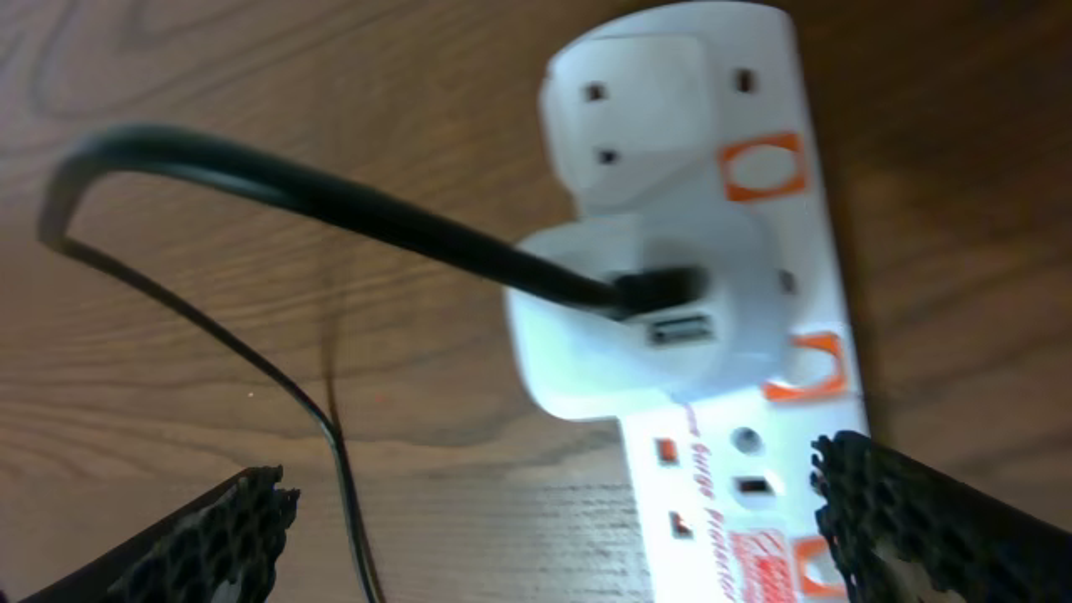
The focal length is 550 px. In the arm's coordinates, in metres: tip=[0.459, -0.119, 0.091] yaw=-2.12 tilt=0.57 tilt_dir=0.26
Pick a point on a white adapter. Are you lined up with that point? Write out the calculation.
White adapter: at (724, 377)
Spot straight below the gripper: (610, 428)
Offset right in the picture ≈ 0.028 m
Offset up in the picture ≈ 0.016 m
Picture right, in the arm's axes = (cos(yaw), sin(yaw)) = (cos(-2.12), sin(-2.12)) = (-0.522, -0.853)
Picture up, in the arm's axes = (-sin(yaw), cos(yaw)) = (0.853, -0.522)
Move = offset right * picture right + offset up * picture up = 0.028 * (-0.522, -0.853) + 0.016 * (0.853, -0.522) = (-0.001, -0.032) m
Target = tip + move = (0.459, -0.119) + (-0.001, -0.032) = (0.458, -0.151) m
Distance to move = sqrt((-0.001)^2 + (-0.032)^2) = 0.032 m
Lined up (within 0.02 m)? 0.032 >= 0.02, so no
